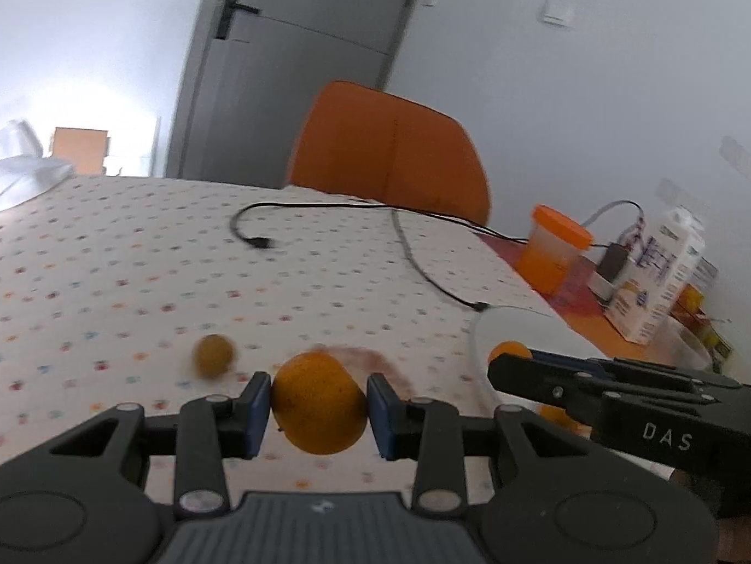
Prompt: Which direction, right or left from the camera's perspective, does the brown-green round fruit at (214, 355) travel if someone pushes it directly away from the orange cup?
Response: left

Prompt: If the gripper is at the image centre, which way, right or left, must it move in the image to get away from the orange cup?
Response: left

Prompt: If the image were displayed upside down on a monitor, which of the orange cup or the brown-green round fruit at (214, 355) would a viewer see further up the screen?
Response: the brown-green round fruit

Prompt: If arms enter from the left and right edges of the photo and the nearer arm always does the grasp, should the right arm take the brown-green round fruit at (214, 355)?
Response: no

